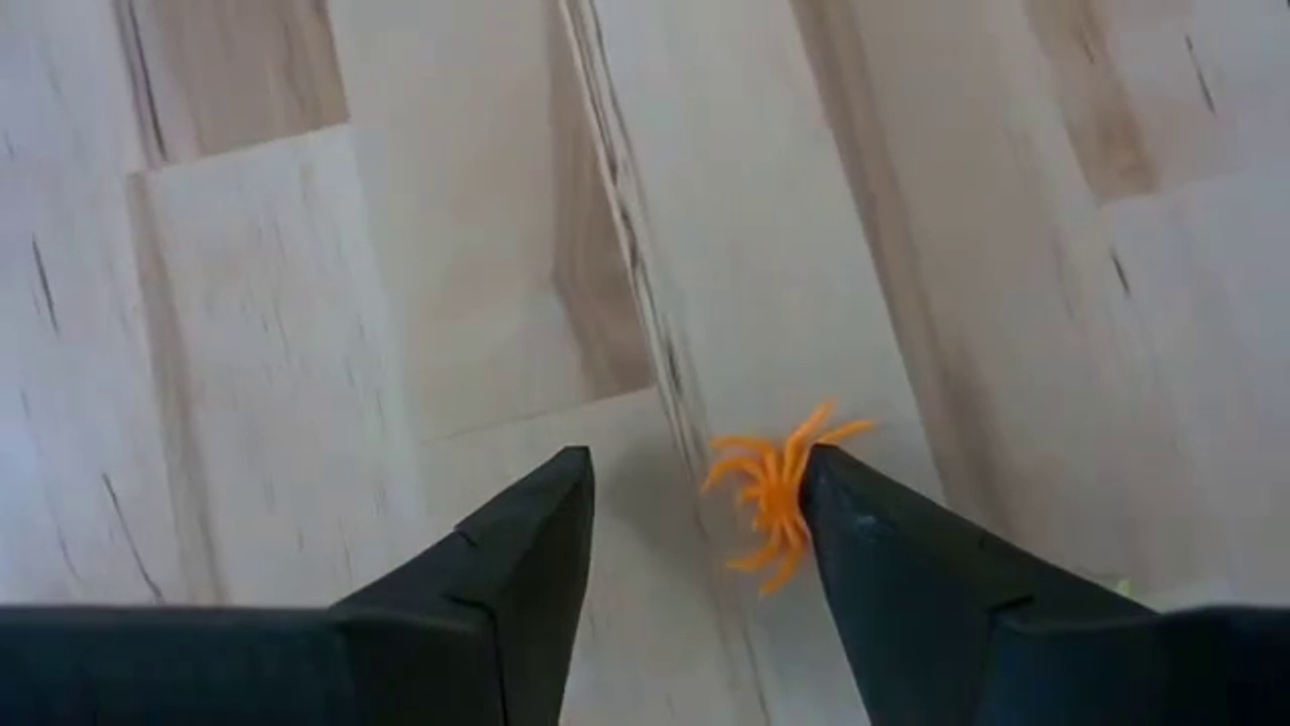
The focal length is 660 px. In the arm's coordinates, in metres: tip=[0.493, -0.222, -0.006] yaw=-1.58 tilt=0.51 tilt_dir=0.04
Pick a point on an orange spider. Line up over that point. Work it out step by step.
Orange spider: at (777, 491)
Spot straight below the gripper: (709, 482)
Error right in the picture ≈ 0.011 m
Error up in the picture ≈ -0.001 m
Picture right, in the arm's axes = (cos(yaw), sin(yaw)) = (cos(-1.58), sin(-1.58)) = (-0.009, -1.000)
Picture up, in the arm's axes = (-sin(yaw), cos(yaw)) = (1.000, -0.009)
Move = error right × picture right + error up × picture up = 0.011 × (-0.009, -1.000) + (-0.001) × (1.000, -0.009) = (-0.001, -0.011) m
Goal = tip + move = (0.493, -0.222) + (-0.001, -0.011) = (0.492, -0.233) m
Length of the move = √((-0.001)² + (-0.011)²) = 0.011 m
Lined up before the move (within 0.02 m)? 0.011 < 0.02, so yes
